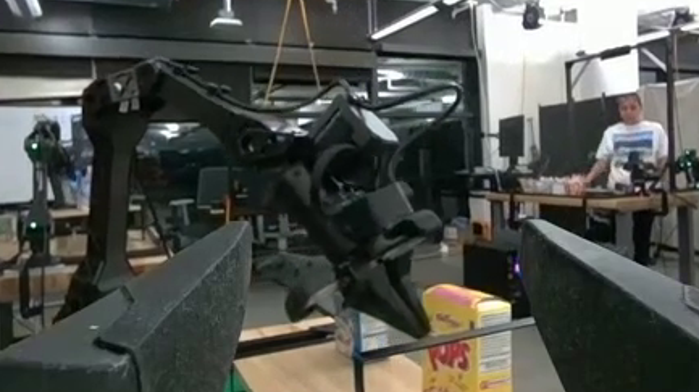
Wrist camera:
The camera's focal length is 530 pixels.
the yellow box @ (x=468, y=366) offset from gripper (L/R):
Right by 9 cm
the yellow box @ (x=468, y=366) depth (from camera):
44 cm
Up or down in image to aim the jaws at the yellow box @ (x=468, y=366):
Down
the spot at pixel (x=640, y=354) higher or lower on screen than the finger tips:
Lower
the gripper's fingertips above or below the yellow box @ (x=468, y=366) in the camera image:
Above
